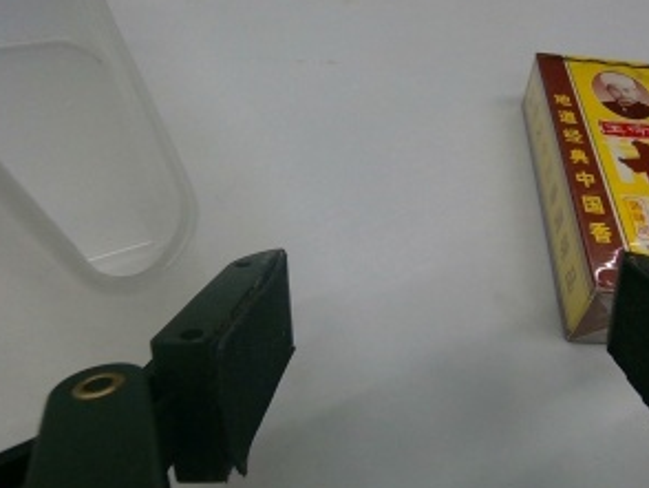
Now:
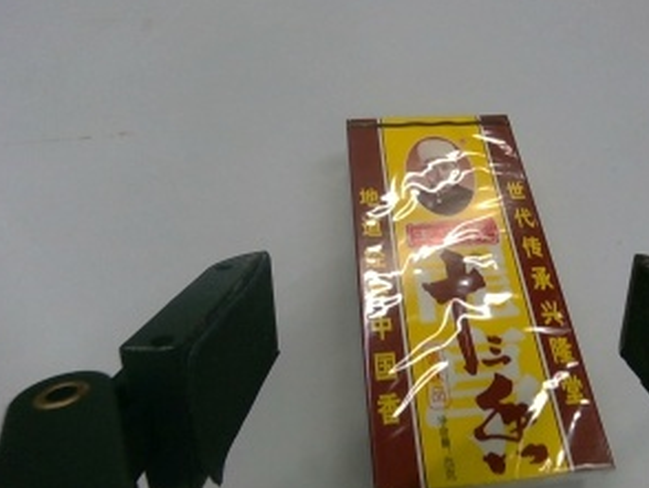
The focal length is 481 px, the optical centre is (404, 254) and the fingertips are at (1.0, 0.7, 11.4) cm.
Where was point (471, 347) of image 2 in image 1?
out of view
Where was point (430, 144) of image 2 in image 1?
[610, 75]
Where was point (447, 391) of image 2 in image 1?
out of view
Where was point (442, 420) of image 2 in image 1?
out of view
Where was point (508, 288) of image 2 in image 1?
out of view
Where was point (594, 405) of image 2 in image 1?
out of view
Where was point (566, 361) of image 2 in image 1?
out of view
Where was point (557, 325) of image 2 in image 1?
out of view
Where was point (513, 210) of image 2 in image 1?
out of view
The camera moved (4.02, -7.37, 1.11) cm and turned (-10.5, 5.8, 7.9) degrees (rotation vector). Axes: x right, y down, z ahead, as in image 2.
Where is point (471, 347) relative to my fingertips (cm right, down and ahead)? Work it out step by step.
Same point in image 1: out of view, so can't triangulate
Depth by eye ≈ 12.7 cm
Right of the camera = (x − centre x) × depth ÷ focal length = (471 − 404) × 12.7 ÷ 481 = 1.8 cm
Down from the camera = (y − centre y) × depth ÷ focal length = (347 − 254) × 12.7 ÷ 481 = 2.5 cm
From the fingertips = (right, down, depth) − fingertips = (1.8, 2.5, 12.7) − (1.0, 0.7, 11.4) = (0.8, 1.8, 1.3) cm
Is that point where the fingertips would close? no
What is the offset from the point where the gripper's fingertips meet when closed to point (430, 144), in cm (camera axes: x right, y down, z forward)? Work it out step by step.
Same point in image 1: (610, 75)
Lens distortion: small
With the camera's turn undone = (610, 75) rotated by (10.5, -5.8, -7.9) degrees = (537, -51)
Disparity in y = -51 − 144 = -195 px
Pixels from centre = -51 − 254 = -305 px
Depth = (focal length × move down − pixels from centre × move ahead) ÷ disparity = (481 × (-7.37) − (-305) × 1.11) ÷ (-195) = (-3544.97 − (-338.55)) ÷ (-195) = -3206.42 ÷ (-195) = 16.4 cm
Right of the camera = (x − centre x) × depth ÷ focal length = (430 − 404) × 16.4 ÷ 481 = 0.9 cm
Down from the camera = (y − centre y) × depth ÷ focal length = (144 − 254) × 16.4 ÷ 481 = -3.8 cm
From the fingertips = (right, down, depth) − fingertips = (0.9, -3.8, 16.4) − (1.0, 0.7, 11.4) = (-0.1, -4.5, 5.0) cm
Is that point where the fingertips would close? no
